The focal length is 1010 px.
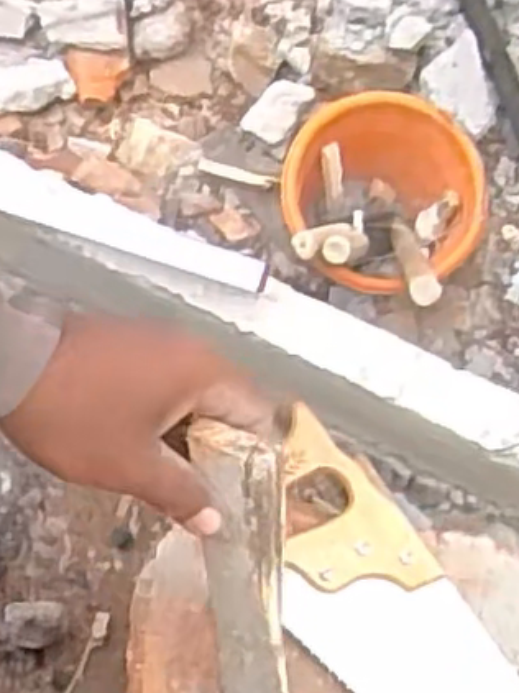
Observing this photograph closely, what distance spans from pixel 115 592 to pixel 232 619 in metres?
0.774

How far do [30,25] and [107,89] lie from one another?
0.145 meters

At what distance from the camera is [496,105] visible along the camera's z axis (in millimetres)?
1475

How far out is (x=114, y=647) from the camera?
1.270 meters

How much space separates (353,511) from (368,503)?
0.013 m

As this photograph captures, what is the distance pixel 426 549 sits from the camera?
2.453 feet

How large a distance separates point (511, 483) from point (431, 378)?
0.158 m

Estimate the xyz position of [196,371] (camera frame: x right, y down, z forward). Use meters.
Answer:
(-0.029, 0.012, 0.453)

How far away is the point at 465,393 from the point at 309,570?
49.0 centimetres

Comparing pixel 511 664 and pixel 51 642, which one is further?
pixel 51 642

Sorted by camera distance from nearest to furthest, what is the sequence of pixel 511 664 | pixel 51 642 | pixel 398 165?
pixel 511 664 → pixel 51 642 → pixel 398 165

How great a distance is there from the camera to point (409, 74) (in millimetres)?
1487

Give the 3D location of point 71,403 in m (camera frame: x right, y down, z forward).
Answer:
(-0.080, 0.024, 0.425)

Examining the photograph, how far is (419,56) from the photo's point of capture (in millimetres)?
1483

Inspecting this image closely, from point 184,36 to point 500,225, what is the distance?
0.528 metres

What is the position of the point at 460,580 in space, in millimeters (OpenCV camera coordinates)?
(148, 173, 755)

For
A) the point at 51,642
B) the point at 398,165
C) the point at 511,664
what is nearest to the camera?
the point at 511,664

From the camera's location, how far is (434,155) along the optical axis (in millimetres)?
1377

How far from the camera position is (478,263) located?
4.681ft

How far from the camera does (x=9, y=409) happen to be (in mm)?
405

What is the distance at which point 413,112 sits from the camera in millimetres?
1311

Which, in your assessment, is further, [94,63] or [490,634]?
[94,63]

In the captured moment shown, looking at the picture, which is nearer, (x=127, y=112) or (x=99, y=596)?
(x=99, y=596)
